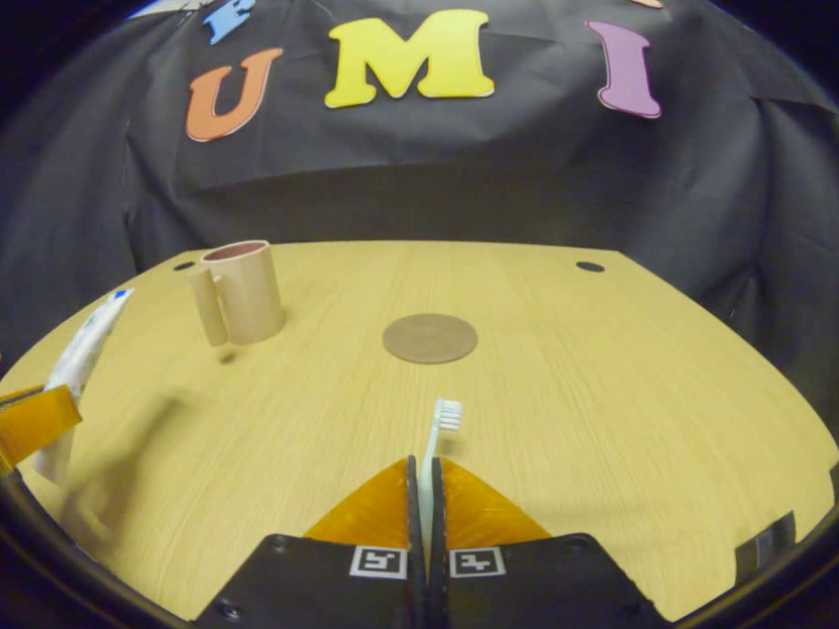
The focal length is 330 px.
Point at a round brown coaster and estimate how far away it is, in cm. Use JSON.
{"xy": [430, 338], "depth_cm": 33.9}
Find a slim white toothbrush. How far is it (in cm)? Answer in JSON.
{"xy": [444, 419], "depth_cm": 18.4}
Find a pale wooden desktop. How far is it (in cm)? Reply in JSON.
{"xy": [639, 383], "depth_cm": 26.6}
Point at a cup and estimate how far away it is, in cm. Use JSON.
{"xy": [243, 291], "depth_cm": 29.9}
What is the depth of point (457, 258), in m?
0.592
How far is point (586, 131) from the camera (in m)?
0.522
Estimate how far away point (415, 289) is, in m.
0.465
